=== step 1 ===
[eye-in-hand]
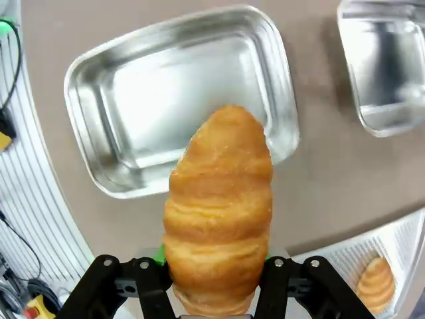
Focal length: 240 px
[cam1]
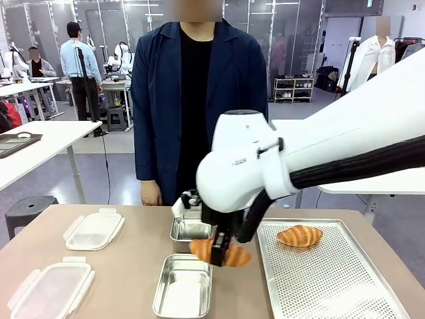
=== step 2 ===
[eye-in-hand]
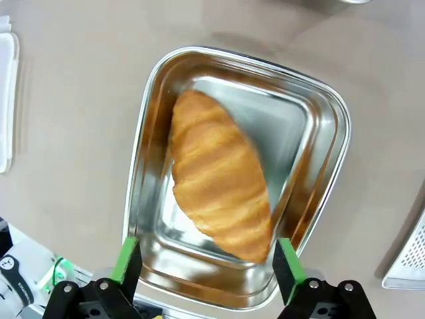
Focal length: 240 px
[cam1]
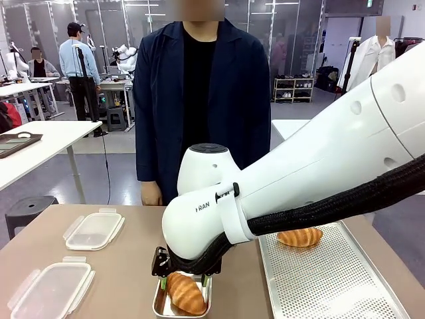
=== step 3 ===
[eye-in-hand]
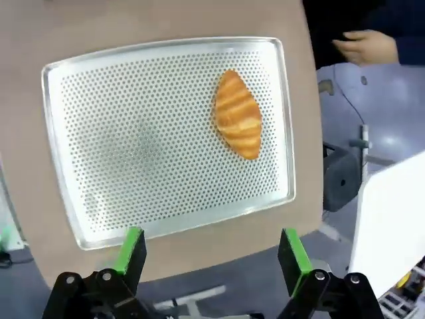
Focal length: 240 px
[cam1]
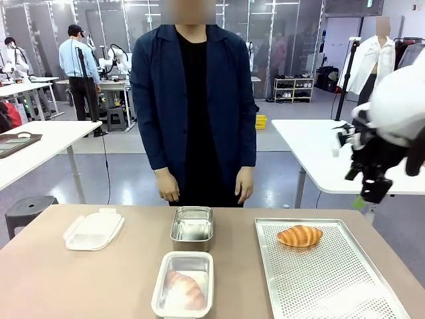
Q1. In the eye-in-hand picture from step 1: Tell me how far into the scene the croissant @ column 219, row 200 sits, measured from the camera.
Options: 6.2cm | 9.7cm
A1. 9.7cm

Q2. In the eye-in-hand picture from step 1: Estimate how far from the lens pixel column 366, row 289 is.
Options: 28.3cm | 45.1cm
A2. 28.3cm

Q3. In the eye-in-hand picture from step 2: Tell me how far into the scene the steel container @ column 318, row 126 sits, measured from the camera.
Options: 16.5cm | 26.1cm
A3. 16.5cm

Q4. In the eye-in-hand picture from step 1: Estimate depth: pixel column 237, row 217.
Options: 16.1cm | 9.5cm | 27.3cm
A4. 9.5cm

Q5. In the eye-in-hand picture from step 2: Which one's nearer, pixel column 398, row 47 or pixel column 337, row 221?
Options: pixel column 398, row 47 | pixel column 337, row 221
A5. pixel column 398, row 47

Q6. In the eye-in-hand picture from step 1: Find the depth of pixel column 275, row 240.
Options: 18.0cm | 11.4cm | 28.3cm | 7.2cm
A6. 28.3cm

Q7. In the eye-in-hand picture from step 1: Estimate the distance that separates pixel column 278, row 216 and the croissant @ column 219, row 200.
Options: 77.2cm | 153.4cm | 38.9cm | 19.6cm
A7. 19.6cm

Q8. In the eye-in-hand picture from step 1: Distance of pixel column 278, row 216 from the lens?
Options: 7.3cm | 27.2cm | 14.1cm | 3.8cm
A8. 27.2cm

